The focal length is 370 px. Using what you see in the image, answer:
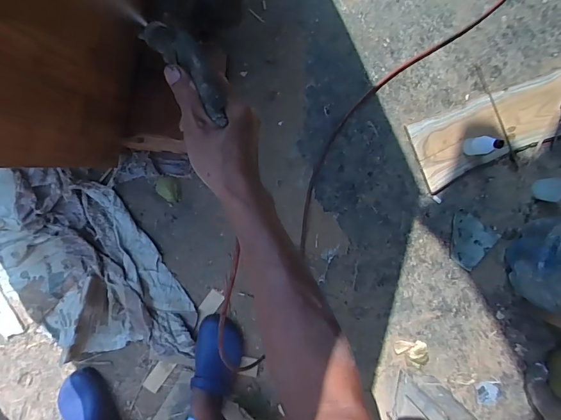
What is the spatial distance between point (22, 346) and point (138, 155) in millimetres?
561

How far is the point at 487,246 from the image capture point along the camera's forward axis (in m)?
0.959

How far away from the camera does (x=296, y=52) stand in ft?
2.886

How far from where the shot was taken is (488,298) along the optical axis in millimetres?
983

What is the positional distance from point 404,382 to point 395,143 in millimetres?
561

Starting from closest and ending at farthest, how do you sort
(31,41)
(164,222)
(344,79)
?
(31,41)
(344,79)
(164,222)

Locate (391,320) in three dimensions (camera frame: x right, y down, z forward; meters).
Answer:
(0.286, 0.284, 0.957)

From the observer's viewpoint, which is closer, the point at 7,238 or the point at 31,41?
the point at 31,41

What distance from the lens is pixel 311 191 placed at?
91.3 cm

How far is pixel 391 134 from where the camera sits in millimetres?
916

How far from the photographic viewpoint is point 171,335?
948mm

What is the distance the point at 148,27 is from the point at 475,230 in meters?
0.905

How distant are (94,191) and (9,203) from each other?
196mm

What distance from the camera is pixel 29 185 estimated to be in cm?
87.5

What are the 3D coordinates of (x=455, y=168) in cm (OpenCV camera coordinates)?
(44.8, -10.8, 95.5)

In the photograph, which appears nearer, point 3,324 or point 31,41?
point 31,41

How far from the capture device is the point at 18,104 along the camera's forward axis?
0.451 meters

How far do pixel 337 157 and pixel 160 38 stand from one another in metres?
0.572

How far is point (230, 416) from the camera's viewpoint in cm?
98.1

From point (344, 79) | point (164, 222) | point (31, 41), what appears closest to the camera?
point (31, 41)

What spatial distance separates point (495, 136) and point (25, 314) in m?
1.252

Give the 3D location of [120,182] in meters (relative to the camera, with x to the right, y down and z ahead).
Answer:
(-0.399, -0.070, 0.929)
